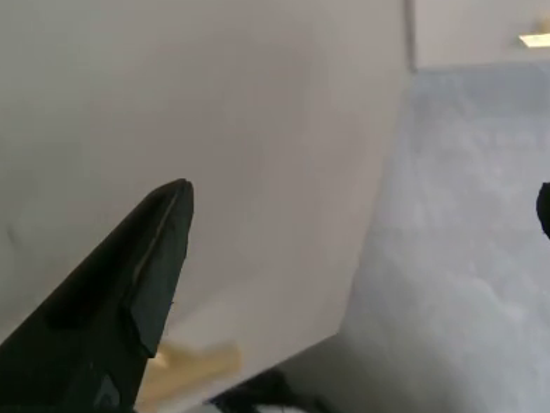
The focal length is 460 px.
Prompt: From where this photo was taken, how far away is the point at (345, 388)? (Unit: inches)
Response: 28.3 inches

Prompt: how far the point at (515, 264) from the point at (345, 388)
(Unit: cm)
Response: 32.9 centimeters

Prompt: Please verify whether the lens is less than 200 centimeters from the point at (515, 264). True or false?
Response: true

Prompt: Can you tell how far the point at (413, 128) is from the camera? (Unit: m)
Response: 0.738 meters

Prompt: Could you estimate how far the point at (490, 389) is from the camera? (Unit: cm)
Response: 64.4 centimeters

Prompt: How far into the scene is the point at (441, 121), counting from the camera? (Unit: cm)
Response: 72.2 centimeters

